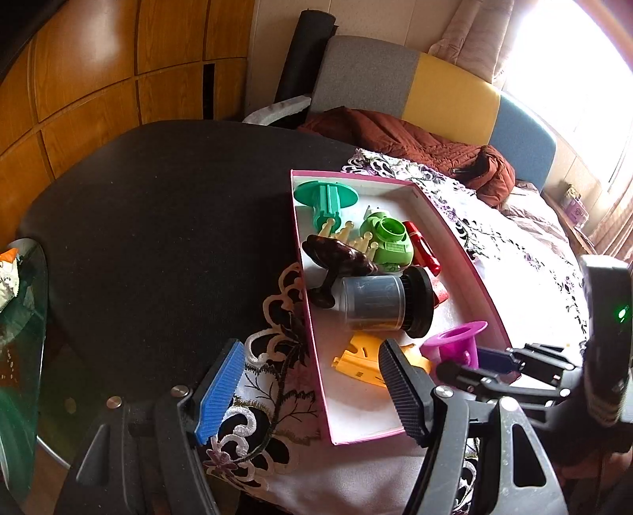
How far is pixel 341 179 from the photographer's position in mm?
308

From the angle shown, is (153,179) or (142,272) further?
(153,179)

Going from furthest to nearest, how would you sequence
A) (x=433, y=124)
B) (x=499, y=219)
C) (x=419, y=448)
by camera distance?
(x=433, y=124) > (x=499, y=219) > (x=419, y=448)

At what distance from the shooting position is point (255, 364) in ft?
0.551

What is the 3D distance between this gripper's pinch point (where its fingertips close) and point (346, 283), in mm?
59

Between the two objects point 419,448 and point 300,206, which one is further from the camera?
point 300,206

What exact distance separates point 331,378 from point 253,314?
8.1 centimetres

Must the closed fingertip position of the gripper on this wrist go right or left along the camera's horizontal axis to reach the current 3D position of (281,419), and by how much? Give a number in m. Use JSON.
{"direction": "left", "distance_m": 0.020}

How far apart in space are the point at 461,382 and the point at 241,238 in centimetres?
24.1

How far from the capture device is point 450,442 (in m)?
0.050

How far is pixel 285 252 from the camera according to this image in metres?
0.242

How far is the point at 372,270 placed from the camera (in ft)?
0.596

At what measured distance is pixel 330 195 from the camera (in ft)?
0.836

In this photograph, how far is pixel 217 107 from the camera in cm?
91.2

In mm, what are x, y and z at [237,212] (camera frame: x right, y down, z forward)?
(-87, -75, 272)

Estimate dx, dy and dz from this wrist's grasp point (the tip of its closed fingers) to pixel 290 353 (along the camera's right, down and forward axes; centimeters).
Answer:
(-1.5, 2.3, 4.7)

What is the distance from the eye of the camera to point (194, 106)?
79.9 centimetres

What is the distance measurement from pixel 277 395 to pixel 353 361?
0.191 ft

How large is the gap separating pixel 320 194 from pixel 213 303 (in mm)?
157

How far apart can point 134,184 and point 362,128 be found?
64.4 cm

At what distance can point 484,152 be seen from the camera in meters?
0.601

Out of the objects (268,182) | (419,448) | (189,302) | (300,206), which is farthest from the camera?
(268,182)

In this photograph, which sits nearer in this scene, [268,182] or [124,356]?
[124,356]

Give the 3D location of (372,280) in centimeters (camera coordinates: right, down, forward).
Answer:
(4.5, 0.3, 17.5)

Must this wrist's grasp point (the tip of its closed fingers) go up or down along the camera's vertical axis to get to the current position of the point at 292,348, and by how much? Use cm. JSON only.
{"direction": "down", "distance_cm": 2.0}

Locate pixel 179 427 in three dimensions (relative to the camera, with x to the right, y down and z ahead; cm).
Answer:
(-3.8, 4.4, 5.3)

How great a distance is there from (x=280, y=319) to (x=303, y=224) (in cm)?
12.1
